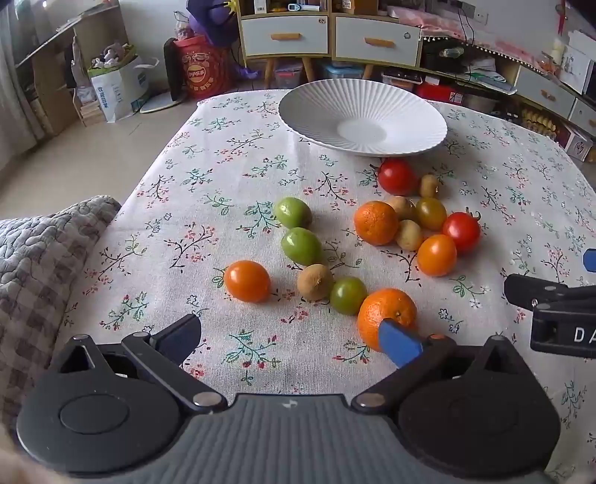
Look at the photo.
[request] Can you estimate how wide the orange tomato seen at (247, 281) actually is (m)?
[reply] Approximately 0.034 meters
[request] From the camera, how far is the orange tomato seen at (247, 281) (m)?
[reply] Approximately 0.194 meters
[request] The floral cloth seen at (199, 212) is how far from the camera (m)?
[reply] Approximately 0.266 meters
